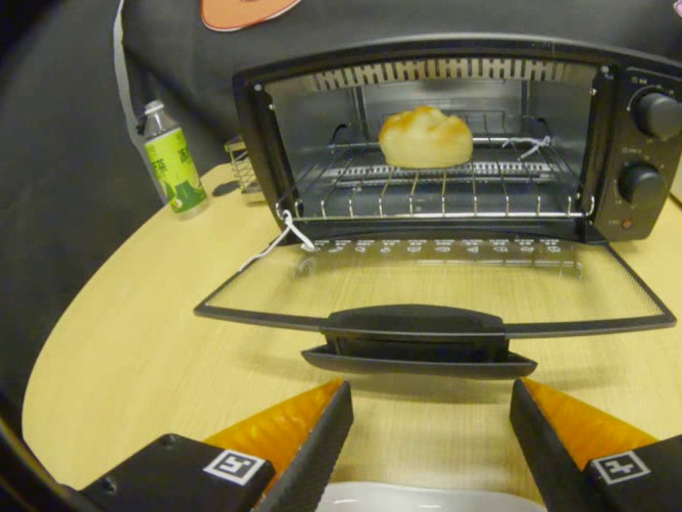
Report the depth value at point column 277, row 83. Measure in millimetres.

211 millimetres.

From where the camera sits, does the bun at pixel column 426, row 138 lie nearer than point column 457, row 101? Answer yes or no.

Yes.

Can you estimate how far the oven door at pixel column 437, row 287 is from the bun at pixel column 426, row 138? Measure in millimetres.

127 millimetres.

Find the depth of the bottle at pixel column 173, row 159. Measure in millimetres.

423 millimetres.

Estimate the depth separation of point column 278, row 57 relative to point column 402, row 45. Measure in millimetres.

37 millimetres.

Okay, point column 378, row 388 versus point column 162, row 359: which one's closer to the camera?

Point column 378, row 388.

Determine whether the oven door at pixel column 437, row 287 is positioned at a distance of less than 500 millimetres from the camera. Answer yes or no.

Yes.

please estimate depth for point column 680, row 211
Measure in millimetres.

235 millimetres.

